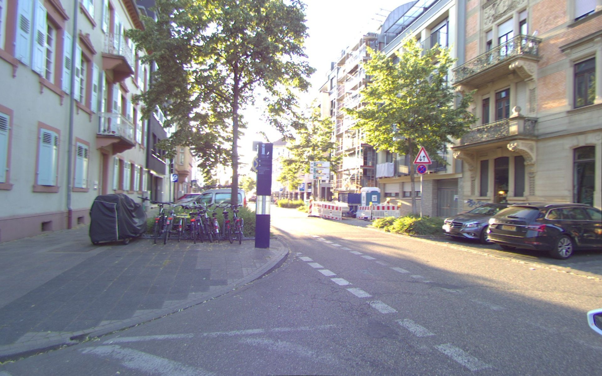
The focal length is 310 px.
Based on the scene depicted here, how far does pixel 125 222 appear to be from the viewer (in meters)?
7.85

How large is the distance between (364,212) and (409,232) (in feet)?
30.6

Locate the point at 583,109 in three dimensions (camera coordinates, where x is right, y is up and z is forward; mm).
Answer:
(12009, 3342, 13222)

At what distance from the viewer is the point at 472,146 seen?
18331 mm

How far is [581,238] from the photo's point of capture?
8658 millimetres

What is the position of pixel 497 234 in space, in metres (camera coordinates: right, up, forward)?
(5.79, -1.27, 9.20)

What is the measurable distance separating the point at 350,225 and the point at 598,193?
1034 centimetres

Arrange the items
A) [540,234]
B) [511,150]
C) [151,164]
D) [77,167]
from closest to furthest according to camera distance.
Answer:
[540,234]
[77,167]
[511,150]
[151,164]

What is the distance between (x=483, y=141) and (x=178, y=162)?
38.7m

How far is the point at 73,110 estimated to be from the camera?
1126cm

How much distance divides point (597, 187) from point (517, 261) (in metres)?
8.30

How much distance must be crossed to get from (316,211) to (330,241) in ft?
43.3

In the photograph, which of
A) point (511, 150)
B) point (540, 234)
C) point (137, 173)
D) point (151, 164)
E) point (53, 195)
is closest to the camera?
point (540, 234)

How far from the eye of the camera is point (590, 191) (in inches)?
505

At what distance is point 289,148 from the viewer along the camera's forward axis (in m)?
30.6

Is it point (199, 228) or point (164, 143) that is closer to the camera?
point (199, 228)

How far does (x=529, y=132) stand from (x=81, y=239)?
62.0 feet

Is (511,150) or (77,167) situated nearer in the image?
(77,167)

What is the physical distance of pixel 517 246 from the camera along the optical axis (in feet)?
32.7

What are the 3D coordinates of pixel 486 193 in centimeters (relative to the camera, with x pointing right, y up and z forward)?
(1052, -19, 1774)

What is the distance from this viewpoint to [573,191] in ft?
53.2

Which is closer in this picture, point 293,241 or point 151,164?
point 293,241

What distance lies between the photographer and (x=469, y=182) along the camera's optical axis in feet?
62.2
